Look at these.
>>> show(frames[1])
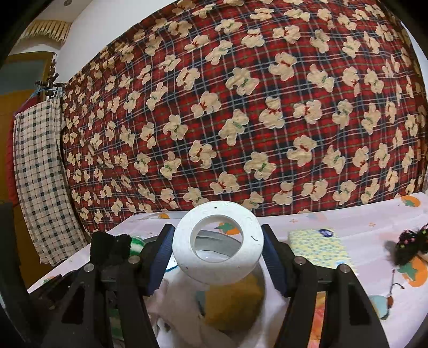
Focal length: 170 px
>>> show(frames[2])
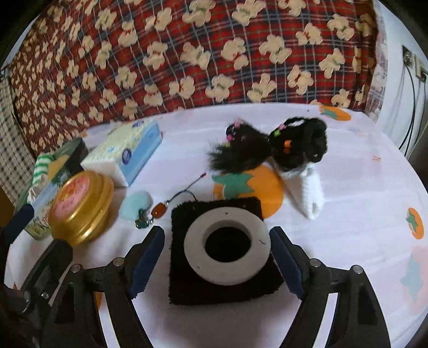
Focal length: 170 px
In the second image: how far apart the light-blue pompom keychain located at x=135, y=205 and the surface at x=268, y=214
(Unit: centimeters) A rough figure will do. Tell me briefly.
14 centimetres
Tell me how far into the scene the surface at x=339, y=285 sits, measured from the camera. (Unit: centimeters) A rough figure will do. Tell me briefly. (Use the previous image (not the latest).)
Roughly 5 centimetres.
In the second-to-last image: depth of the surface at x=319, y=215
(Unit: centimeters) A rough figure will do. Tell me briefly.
Roughly 38 centimetres.
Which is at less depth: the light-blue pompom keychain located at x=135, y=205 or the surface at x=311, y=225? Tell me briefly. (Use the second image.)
The surface at x=311, y=225, it seems.
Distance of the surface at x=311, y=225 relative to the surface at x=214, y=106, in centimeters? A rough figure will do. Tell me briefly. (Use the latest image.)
Straight line: 36 centimetres.
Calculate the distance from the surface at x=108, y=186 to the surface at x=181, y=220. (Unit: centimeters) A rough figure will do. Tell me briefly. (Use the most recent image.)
It's about 10 centimetres.
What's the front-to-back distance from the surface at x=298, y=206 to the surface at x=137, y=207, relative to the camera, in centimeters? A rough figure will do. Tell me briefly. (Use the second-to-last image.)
20 centimetres farther.
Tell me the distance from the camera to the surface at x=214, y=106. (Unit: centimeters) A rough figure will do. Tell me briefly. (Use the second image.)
39 centimetres or so.
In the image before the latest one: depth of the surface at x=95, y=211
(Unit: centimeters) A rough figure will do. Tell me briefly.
That's 69 centimetres.
